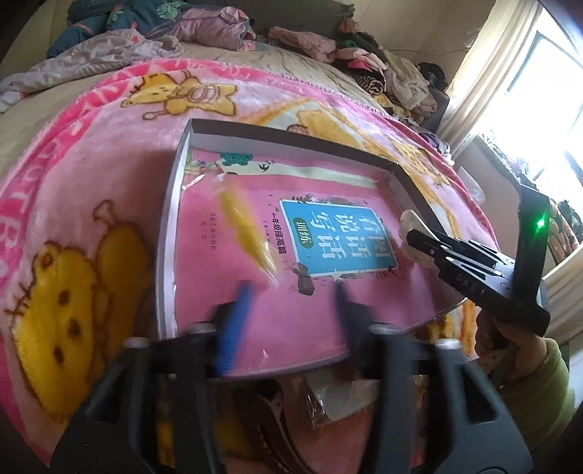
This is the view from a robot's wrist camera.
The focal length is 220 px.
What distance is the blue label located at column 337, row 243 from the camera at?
8.1 in

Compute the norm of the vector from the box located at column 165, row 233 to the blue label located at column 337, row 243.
5.7 in

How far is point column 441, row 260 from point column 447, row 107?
76.8 in

